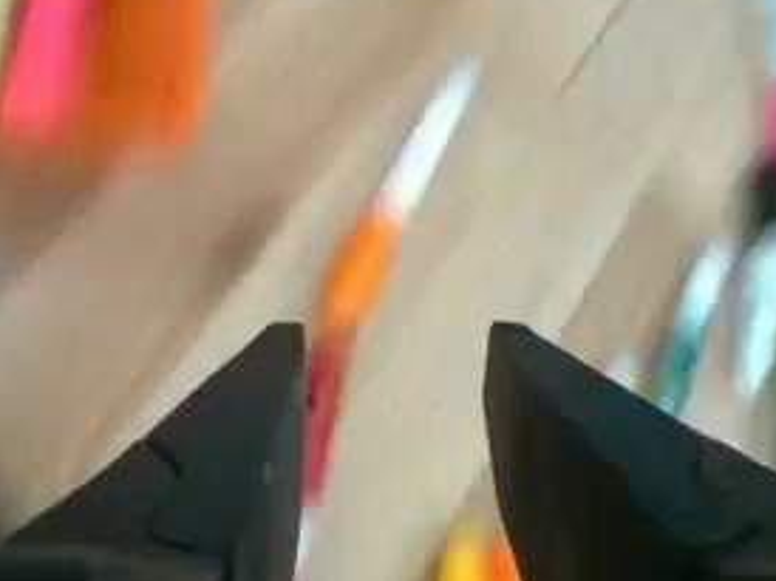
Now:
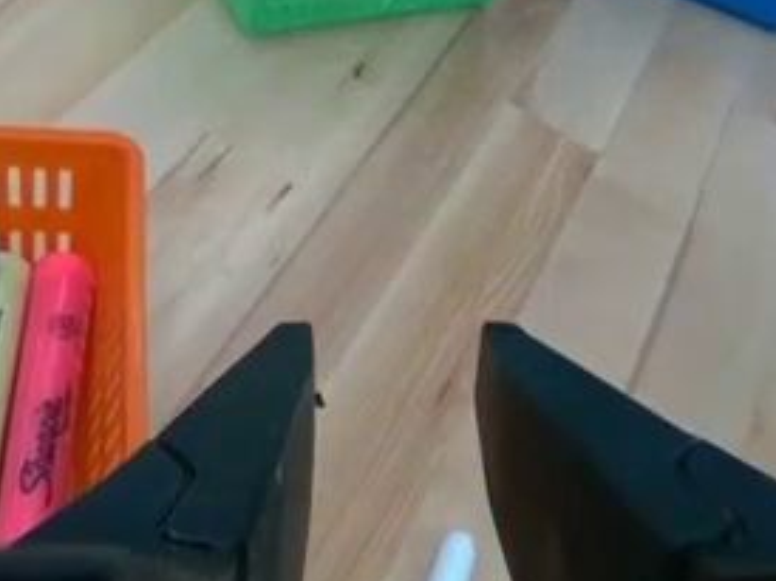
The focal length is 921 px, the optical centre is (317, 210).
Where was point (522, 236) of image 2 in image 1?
out of view
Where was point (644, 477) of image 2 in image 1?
on the gripper
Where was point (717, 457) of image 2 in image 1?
on the gripper
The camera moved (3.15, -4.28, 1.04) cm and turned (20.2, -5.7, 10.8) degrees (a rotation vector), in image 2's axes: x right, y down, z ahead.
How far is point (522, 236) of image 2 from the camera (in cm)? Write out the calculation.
Same point in image 1: out of view, so can't triangulate
Estimated depth ≈ 34.6 cm
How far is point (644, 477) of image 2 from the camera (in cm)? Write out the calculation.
Same point in image 1: it moves with the camera, so can't triangulate
Estimated depth ≈ 6.9 cm
